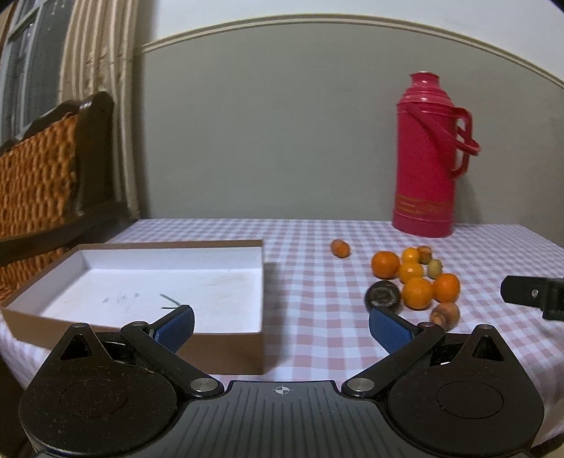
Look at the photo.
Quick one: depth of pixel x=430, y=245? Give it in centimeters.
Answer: It's roughly 47 cm from the lens.
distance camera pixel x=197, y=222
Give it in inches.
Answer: The depth is 25 in.
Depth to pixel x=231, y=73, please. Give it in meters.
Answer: Roughly 0.61 m.
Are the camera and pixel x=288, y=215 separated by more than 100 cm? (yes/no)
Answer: no
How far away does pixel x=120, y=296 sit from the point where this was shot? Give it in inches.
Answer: Around 12 in.
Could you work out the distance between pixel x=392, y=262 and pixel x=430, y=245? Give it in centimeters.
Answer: 19 cm
